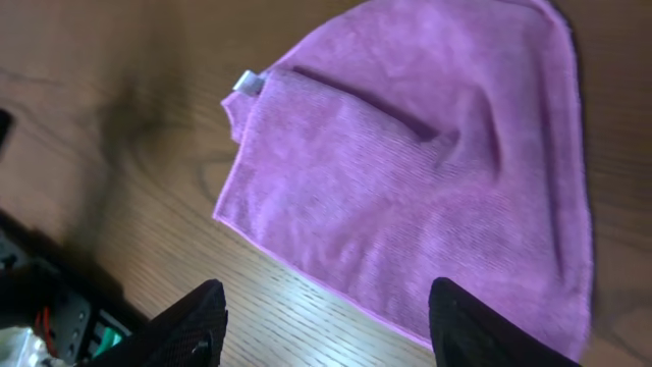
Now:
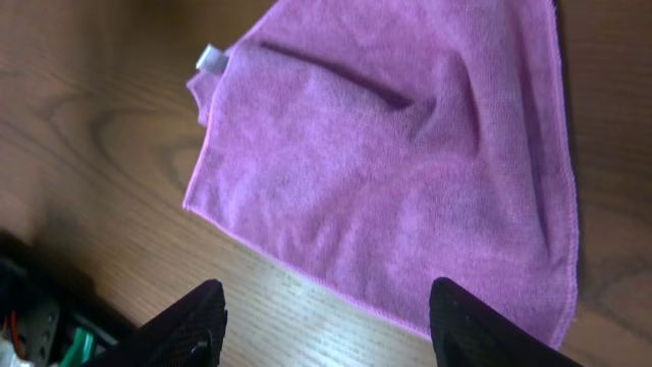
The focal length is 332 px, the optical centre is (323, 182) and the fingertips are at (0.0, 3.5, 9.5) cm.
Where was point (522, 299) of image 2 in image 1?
[536, 323]
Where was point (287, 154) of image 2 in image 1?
[317, 174]
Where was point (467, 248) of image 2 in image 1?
[485, 272]
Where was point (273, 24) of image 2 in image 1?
[306, 52]
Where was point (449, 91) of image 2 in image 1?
[473, 125]
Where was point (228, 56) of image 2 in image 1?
[264, 79]
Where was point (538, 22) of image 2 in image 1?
[559, 66]
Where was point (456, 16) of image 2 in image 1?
[484, 59]
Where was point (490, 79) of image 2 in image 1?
[513, 117]
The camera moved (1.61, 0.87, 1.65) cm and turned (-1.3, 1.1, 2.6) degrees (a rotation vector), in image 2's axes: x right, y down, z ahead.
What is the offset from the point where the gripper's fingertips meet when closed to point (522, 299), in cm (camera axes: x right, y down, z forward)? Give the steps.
In image 1: (536, 323)
Lens distortion: small
Corrected for the turn = (536, 323) rotated by (1.3, -1.1, -2.6) degrees = (531, 303)
Disparity in x = 531 - 522 = 9 px, too small to triangulate
Depth by eye ≈ 19.1 cm
Right of the camera ≈ 11.6 cm
Down from the camera ≈ 6.9 cm
Offset = (right, down, depth) - fingertips = (11.6, 6.9, 19.1) - (0.0, 3.5, 9.5) = (11.6, 3.4, 9.6) cm
If I closed now, would that point be between the fingertips? no
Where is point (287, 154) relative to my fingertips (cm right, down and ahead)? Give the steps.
In image 1: (317, 174)
Lens distortion: small
Corrected for the turn = (317, 174) rotated by (1.3, -1.1, -2.6) degrees = (310, 167)
Disparity in x = 310 - 287 = 23 px
Pixels from centre = 310 - 323 = -13 px
Depth = (focal length · move right - pixels from centre · move ahead) / disparity = (332 · 1.61 - (-13) · 1.65) / 23 = (534.52 - (-21.45)) / 23 = 555.97 / 23 = 24.2 cm
Right of the camera = (x - centre x) · depth / focal length = (287 - 323) · 24.2 / 332 = -2.6 cm
Down from the camera = (y - centre y) · depth / focal length = (154 - 182) · 24.2 / 332 = -2.0 cm
Offset = (right, down, depth) - fingertips = (-2.6, -2.0, 24.2) - (0.0, 3.5, 9.5) = (-2.6, -5.5, 14.7) cm
If I closed now, would that point be between the fingertips? no
